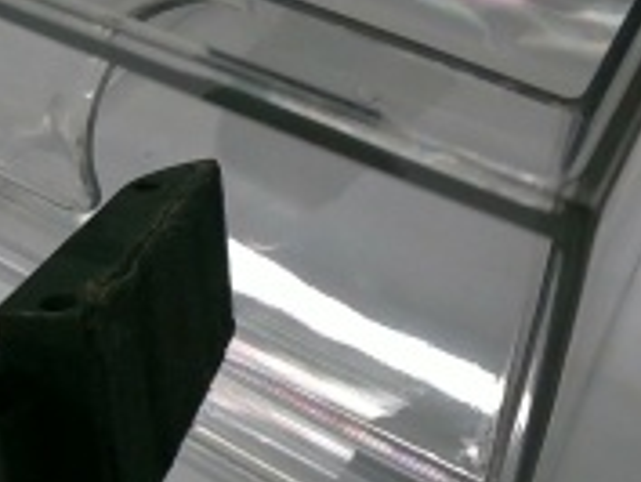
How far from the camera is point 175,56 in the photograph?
0.063 meters

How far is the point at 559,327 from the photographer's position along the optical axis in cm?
5.7

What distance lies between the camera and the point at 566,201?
0.049 metres

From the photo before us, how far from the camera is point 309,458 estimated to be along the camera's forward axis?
157 millimetres

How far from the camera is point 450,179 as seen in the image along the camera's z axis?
52 mm

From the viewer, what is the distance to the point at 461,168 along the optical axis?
52 millimetres

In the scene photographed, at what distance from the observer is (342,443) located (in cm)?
15.8

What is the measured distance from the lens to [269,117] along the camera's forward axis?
59 millimetres

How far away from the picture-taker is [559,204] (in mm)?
49
